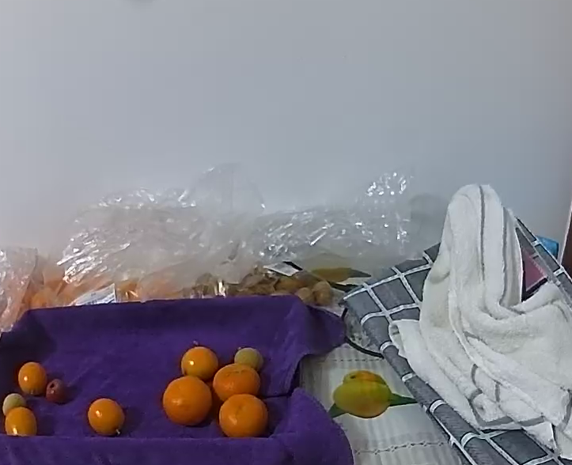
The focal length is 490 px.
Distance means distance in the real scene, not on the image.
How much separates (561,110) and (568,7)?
145 millimetres

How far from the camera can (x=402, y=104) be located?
0.569 m

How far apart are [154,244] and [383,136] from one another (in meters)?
0.300

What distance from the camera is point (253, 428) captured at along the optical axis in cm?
35.6

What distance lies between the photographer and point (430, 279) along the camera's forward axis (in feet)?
1.627

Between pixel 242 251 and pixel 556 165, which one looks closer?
pixel 242 251

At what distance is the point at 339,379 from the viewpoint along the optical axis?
1.430 ft

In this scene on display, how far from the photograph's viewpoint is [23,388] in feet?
1.386

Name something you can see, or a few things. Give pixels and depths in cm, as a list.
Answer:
- white striped towel [511,338]: 34.6 cm
- small red fruit [56,390]: 41.3 cm
- purple towel [147,330]: 51.5 cm

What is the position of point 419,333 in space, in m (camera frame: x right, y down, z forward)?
(0.118, 0.086, 0.411)

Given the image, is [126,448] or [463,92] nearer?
[126,448]

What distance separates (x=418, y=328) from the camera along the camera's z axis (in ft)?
1.369

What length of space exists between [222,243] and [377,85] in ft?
0.853

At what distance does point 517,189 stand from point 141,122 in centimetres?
48.5

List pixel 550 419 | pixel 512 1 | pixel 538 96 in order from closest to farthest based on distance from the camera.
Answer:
pixel 550 419, pixel 512 1, pixel 538 96

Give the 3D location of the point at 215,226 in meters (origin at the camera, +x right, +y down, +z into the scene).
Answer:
(-0.080, -0.008, 0.555)

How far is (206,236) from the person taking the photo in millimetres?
554

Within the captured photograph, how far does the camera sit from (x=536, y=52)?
53.5 centimetres
